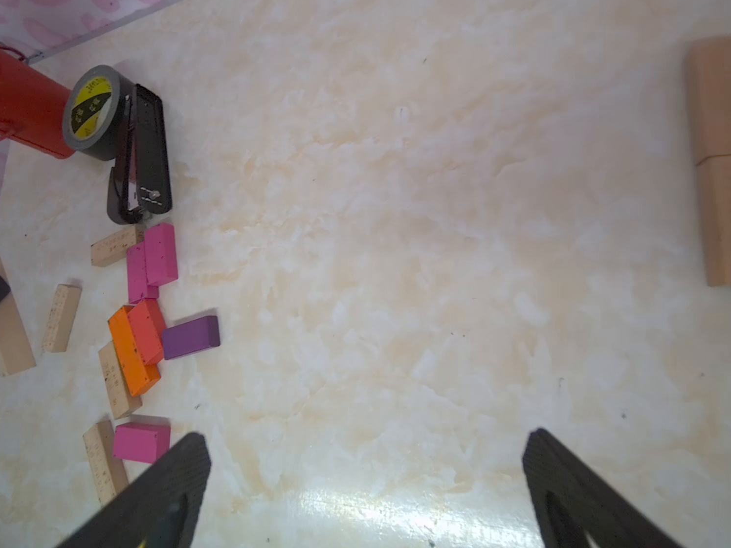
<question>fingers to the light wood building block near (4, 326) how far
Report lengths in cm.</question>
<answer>26.4 centimetres</answer>
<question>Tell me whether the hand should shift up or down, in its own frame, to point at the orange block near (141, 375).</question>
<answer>down</answer>
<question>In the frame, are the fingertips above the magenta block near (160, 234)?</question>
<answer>no</answer>
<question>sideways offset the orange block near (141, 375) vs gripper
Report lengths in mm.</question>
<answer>left by 229 millimetres</answer>
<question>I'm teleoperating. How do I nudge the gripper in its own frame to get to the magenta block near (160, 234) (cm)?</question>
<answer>left by 22.1 centimetres; down by 4.6 centimetres; forward by 27.0 centimetres</answer>
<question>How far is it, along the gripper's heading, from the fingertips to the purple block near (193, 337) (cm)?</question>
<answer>19.6 centimetres</answer>
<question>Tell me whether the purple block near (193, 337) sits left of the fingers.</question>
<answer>yes</answer>
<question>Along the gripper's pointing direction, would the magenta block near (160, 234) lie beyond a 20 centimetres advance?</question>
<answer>yes</answer>
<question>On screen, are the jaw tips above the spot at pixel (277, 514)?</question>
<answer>yes</answer>
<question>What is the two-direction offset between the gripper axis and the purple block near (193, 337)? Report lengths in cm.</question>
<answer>left by 16.7 centimetres; down by 11.8 centimetres</answer>
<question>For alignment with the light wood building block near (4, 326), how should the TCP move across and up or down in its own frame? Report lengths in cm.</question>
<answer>left by 23.6 centimetres; down by 4.3 centimetres</answer>
